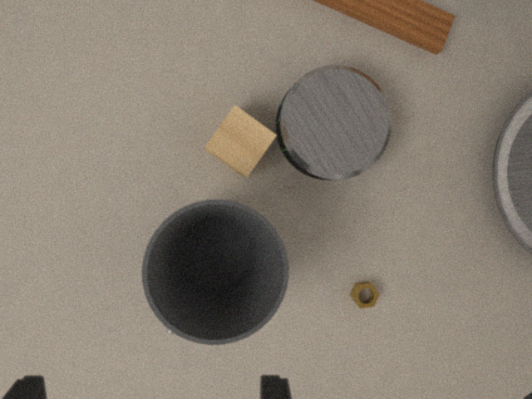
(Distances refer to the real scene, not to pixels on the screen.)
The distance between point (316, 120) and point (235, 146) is 62mm.
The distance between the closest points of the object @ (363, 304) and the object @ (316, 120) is 86mm.
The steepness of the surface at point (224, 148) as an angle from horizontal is 0°.
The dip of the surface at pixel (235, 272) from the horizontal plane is 1°.
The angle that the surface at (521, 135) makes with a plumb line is 90°.
